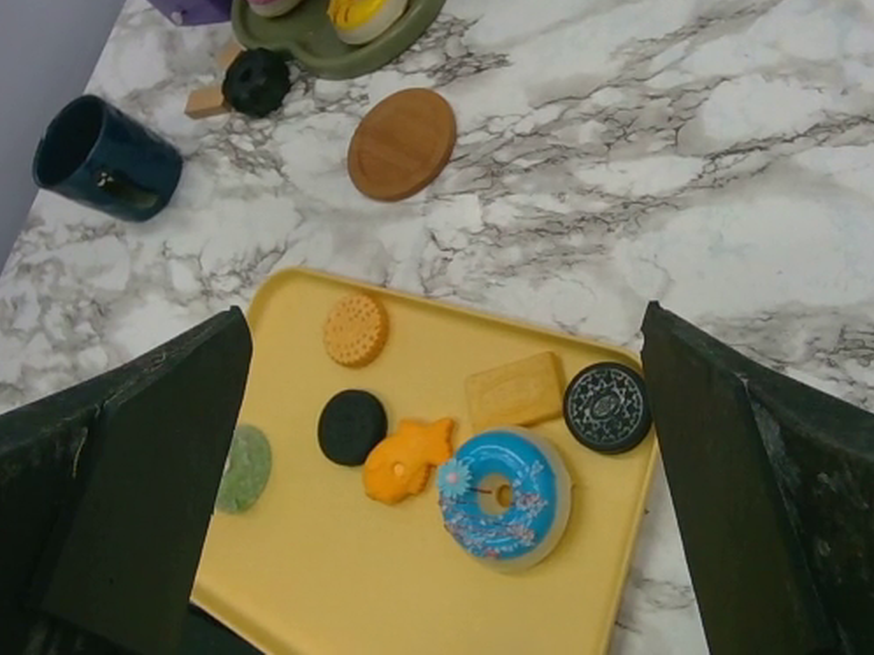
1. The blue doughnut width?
around 6.5 cm
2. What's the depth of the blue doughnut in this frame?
around 33.3 cm
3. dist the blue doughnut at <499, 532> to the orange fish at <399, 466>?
around 8.0 cm
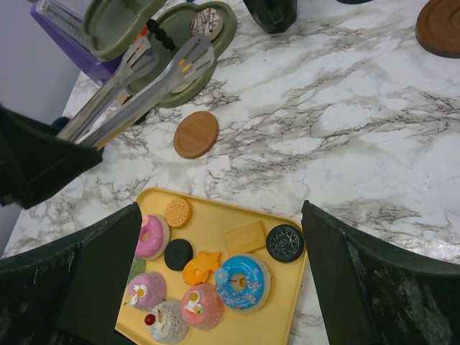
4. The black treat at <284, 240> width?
around 4.6 cm
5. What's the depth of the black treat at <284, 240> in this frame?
around 34.3 cm
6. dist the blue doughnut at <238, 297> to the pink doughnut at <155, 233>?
around 16.4 cm
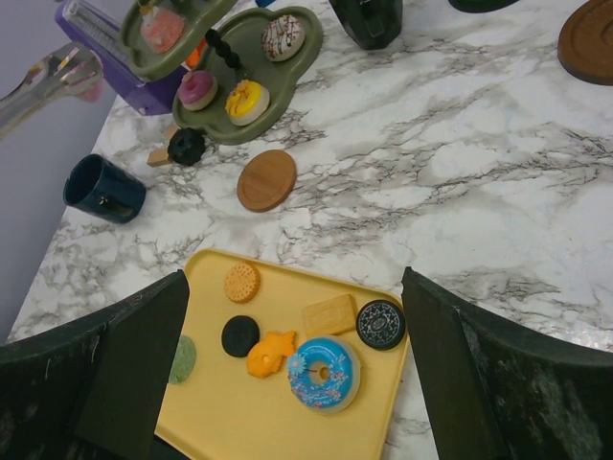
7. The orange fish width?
around 3.1 cm
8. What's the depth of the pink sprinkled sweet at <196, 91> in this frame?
around 60.8 cm
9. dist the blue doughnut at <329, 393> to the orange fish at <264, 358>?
around 8.8 cm
